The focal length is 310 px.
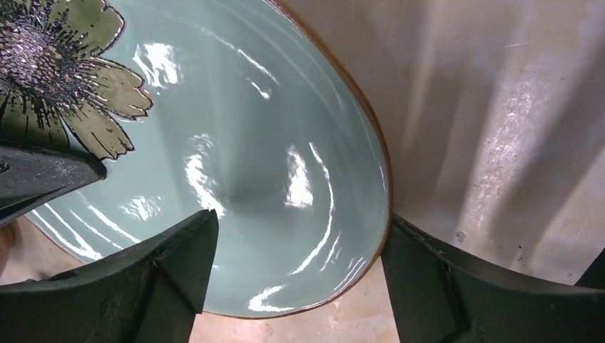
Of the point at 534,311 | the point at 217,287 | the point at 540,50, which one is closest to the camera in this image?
the point at 534,311

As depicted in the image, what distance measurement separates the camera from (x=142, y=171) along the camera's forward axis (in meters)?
0.155

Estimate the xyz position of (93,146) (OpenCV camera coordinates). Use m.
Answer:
(-0.103, -0.014, 0.150)

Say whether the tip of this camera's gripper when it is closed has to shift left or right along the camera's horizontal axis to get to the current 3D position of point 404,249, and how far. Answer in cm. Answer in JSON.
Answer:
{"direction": "right", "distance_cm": 4.0}

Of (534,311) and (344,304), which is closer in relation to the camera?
(534,311)

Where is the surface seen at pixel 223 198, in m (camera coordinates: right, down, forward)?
(-0.039, 0.012, 0.151)

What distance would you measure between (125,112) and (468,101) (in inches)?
5.70

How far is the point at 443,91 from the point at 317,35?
0.056 meters

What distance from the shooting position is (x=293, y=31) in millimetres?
108

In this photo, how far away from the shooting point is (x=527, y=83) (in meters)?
0.111

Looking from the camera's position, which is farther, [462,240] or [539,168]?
[462,240]

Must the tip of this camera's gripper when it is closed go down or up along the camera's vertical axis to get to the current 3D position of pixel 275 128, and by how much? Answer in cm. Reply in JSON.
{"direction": "up", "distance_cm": 3.9}

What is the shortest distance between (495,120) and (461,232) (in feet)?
0.171

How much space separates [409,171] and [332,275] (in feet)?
0.202

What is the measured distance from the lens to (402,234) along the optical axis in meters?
0.113

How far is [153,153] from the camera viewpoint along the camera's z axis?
0.484ft

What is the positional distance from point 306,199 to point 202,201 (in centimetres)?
5.5

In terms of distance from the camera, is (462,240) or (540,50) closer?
(540,50)

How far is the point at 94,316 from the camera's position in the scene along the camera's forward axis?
6.1 centimetres

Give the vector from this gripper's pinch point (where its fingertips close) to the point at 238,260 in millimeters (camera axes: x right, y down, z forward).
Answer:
(-31, 26, 17)

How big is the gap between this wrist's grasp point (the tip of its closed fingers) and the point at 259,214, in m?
0.017

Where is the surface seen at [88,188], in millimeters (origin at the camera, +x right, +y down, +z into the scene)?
(-117, 8, 167)

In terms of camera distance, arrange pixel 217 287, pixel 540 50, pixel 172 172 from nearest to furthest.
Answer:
pixel 540 50 → pixel 172 172 → pixel 217 287

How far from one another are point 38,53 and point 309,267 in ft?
0.493

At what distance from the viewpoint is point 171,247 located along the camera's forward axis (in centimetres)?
9.8

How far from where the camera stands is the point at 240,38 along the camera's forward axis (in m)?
0.112

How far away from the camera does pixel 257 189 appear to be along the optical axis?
14.3 cm
